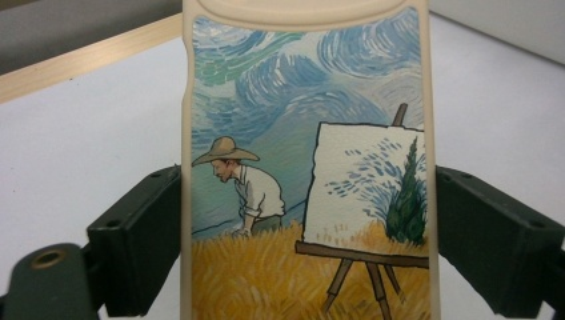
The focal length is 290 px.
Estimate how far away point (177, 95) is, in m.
0.28
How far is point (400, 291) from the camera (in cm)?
8.1
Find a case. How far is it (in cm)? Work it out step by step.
Position in the image: (307, 134)
Edge pixels: (181, 160), (433, 160)
Size in the image = 433 - 181 = 252 px
Actual size: about 7.2 cm
Depth = focal length * actual size / size in the image = 290 * 7.2 / 252 = 8.3 cm
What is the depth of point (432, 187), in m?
0.08
